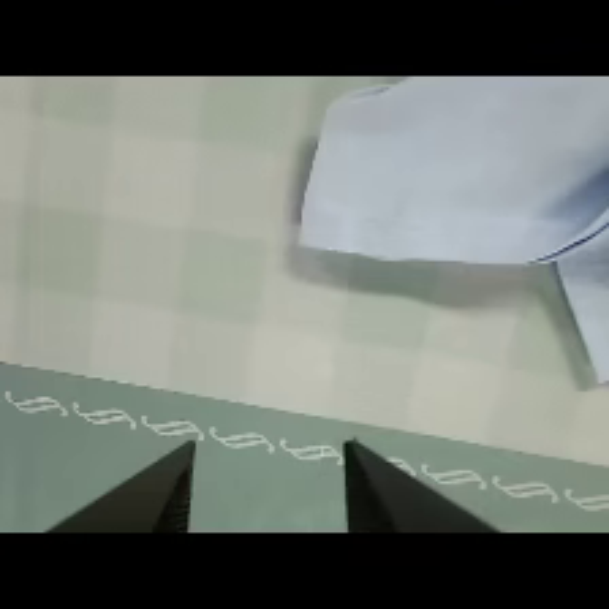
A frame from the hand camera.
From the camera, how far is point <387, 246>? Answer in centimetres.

approx. 28.7 cm

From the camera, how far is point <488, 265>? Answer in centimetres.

approx. 28.6 cm

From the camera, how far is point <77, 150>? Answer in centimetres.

approx. 29.0 cm

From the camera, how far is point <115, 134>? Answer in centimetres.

approx. 28.7 cm

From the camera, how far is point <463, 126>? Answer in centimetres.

approx. 27.4 cm

